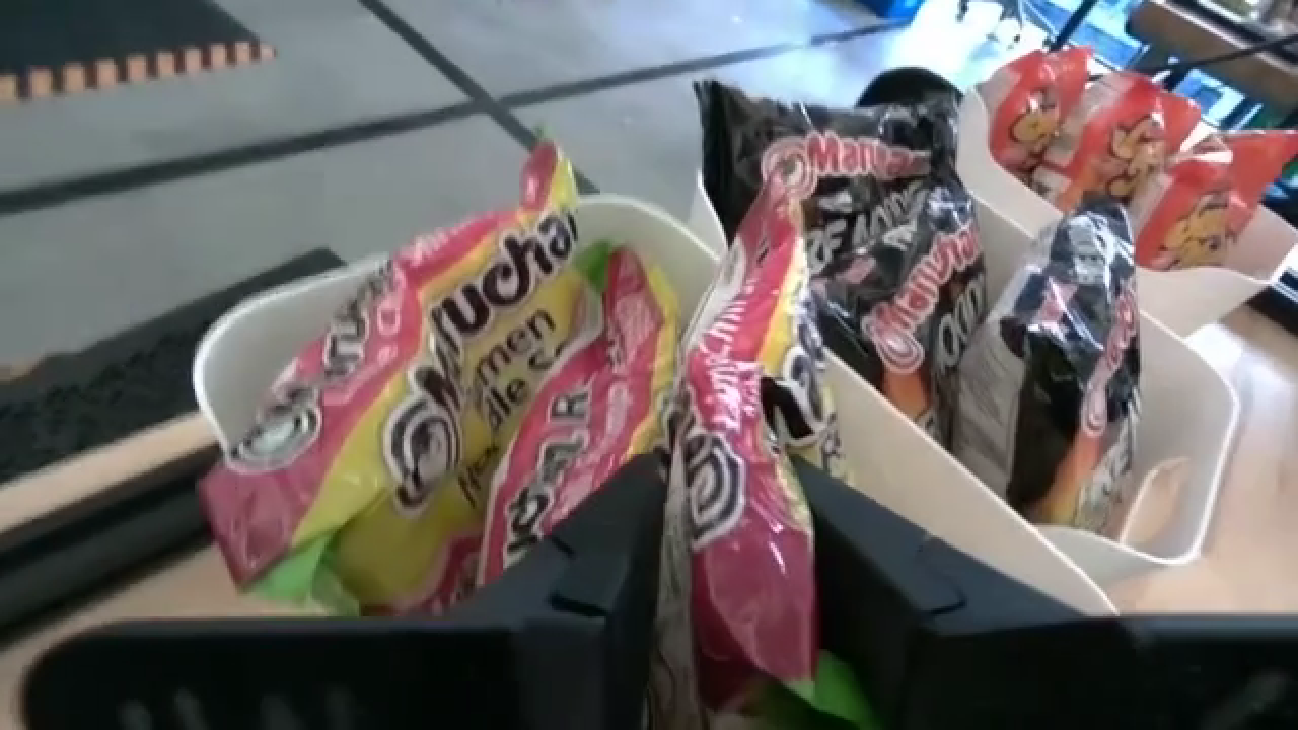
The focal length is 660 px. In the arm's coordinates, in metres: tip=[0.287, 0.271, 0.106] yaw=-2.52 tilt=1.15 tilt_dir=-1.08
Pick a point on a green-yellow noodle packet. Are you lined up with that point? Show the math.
Green-yellow noodle packet: at (735, 477)
Going straight down, the gripper lands at: (715, 486)
Offset right in the picture: about -0.008 m, ignoring height (the point only appears right of the landing spot because of the viewpoint)
Offset up in the picture: about -0.019 m
Picture right, in the arm's axes = (cos(yaw), sin(yaw)) = (cos(-2.52), sin(-2.52)) = (-0.813, -0.582)
Picture up, in the arm's axes = (-sin(yaw), cos(yaw)) = (0.582, -0.813)
Move = offset right * picture right + offset up * picture up = -0.008 * (-0.813, -0.582) + (-0.019) * (0.582, -0.813) = (-0.005, 0.020) m
Target = tip + move = (0.287, 0.271) + (-0.005, 0.020) = (0.282, 0.291) m
Length of the move = sqrt((-0.005)^2 + 0.020^2) = 0.021 m
Lined up (within 0.02 m)? 0.021 >= 0.02, so no
